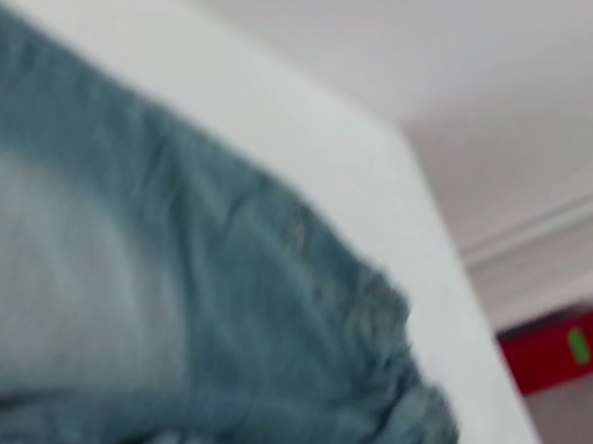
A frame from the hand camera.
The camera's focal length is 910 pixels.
green light visible: True
the surface at (328, 56) distance from the surface at (497, 365): 319 mm
dist the surface at (131, 150) to the surface at (255, 369): 115 mm
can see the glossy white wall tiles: False
